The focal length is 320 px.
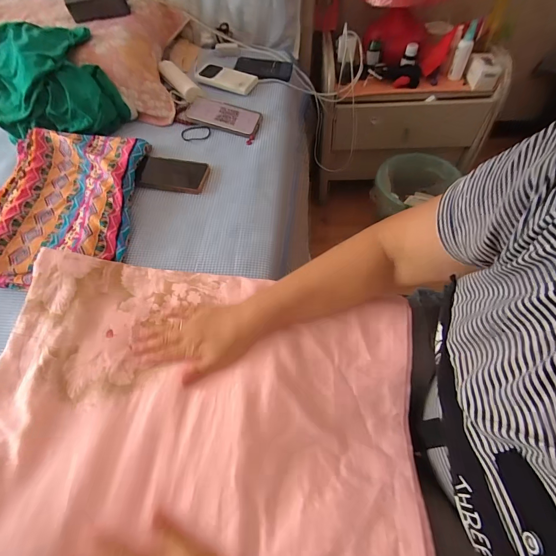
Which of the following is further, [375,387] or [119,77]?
[119,77]

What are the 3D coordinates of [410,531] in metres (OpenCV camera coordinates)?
(0.140, 0.268, 0.336)

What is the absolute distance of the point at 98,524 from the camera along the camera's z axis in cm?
33.6

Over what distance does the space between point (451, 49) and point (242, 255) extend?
880 mm

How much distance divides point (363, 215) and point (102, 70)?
0.853 meters

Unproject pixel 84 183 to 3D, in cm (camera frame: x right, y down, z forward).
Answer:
(-36.7, -17.9, 60.3)

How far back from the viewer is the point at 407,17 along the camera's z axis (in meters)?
0.955

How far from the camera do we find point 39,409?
39.5 centimetres

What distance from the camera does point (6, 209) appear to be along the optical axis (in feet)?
1.792

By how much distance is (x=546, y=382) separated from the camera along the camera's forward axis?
222 mm

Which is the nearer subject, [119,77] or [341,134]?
[119,77]

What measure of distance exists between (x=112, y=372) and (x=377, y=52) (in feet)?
3.561

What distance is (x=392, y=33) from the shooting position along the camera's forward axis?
0.957 metres

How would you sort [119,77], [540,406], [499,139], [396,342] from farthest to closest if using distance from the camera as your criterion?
[499,139] > [119,77] > [396,342] > [540,406]

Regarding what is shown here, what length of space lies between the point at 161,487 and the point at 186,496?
1.23 inches

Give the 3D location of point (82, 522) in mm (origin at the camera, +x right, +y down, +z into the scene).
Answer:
(-206, 258, 335)

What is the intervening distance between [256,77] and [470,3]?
0.855 m

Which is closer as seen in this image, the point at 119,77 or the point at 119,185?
the point at 119,185

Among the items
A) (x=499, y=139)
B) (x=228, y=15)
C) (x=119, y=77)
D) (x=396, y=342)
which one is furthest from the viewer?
(x=499, y=139)

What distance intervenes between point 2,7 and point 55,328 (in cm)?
87.8

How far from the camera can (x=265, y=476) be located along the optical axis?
37.3cm

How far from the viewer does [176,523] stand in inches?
13.49

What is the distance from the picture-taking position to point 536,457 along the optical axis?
8.16 inches
